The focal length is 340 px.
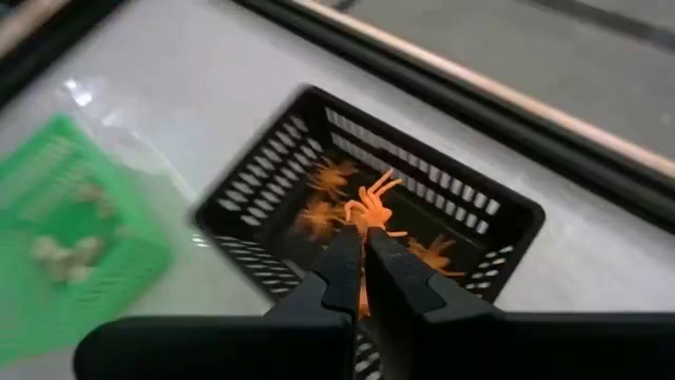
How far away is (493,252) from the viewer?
190mm

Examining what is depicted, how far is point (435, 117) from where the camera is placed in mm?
248

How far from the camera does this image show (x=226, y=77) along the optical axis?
12.64 inches

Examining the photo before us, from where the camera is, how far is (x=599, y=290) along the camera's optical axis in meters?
0.182

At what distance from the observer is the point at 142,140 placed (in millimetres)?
315

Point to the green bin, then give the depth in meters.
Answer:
(63, 243), 0.278 meters

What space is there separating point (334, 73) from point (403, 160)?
12.6 cm

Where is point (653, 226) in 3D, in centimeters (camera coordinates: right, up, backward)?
(17.5, -2.1, -18.7)

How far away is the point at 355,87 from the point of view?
27.7cm

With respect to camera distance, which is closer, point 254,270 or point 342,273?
point 342,273

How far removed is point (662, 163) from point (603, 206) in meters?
0.039

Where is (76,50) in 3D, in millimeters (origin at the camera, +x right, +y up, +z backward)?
(-310, 166, -407)

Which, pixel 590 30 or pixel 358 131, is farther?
pixel 590 30

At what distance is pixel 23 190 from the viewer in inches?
10.83

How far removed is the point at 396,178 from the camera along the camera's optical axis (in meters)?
0.220

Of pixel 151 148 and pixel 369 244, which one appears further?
pixel 151 148

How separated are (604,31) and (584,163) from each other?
0.862 metres

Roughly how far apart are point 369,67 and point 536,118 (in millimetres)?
129
